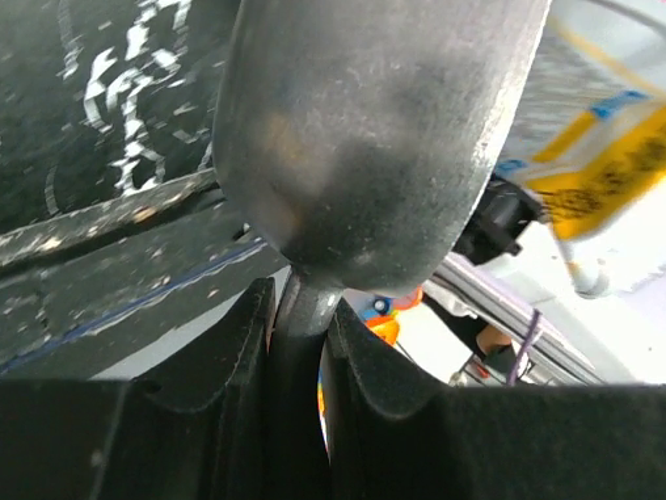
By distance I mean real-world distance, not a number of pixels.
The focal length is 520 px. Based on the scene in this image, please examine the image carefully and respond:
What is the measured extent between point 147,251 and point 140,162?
0.08 m

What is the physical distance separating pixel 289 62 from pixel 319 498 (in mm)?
81

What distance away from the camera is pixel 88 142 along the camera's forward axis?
0.23 m

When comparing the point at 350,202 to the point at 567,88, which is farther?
the point at 567,88

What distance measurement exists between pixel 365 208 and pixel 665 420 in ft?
0.20

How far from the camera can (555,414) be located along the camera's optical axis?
34 mm

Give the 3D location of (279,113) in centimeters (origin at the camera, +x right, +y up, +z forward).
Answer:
(-0.9, 2.4, 8.9)

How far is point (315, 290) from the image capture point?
0.353ft

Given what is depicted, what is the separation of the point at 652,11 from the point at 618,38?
0.57 inches

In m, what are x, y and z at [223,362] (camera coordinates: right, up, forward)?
(-0.018, -0.019, 0.085)

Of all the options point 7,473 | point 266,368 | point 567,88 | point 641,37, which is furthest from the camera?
point 567,88

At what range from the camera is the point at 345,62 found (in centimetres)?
8.5

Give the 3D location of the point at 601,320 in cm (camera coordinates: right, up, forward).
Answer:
(25.3, -6.7, 50.1)

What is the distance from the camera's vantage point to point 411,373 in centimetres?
8.3

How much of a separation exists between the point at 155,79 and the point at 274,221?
0.575ft

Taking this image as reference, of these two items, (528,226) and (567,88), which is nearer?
(567,88)

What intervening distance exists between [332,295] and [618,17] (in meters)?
0.19

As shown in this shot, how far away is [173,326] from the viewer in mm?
400

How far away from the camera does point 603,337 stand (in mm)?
498

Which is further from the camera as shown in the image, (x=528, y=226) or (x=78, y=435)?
(x=528, y=226)

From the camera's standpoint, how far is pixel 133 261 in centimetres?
31.8

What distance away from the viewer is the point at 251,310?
0.11m

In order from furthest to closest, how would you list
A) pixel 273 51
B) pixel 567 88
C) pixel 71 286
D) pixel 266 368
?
pixel 71 286 > pixel 567 88 > pixel 266 368 > pixel 273 51
